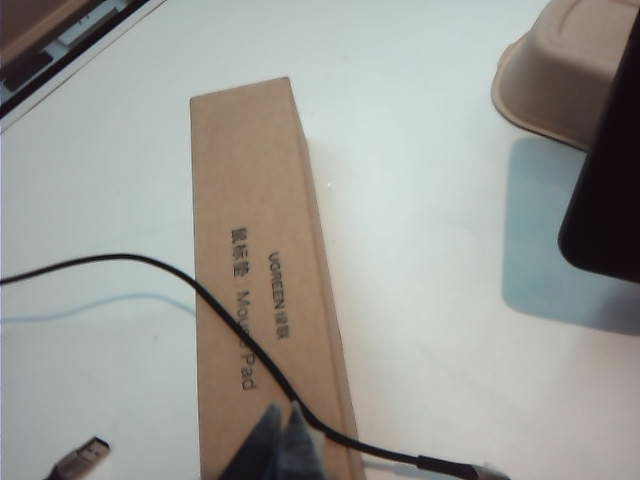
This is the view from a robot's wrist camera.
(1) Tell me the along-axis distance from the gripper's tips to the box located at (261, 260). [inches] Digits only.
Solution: 5.5
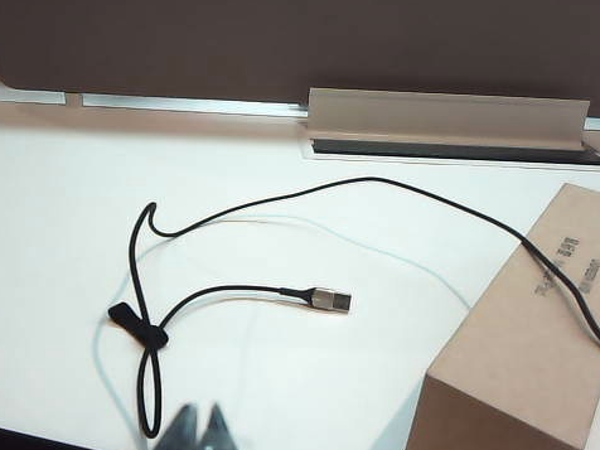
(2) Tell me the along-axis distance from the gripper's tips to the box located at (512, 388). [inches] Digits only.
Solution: 4.6
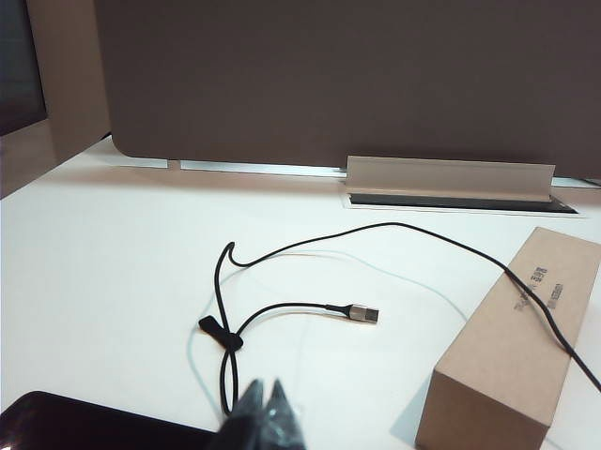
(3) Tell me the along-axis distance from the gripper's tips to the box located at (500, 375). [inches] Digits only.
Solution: 4.7
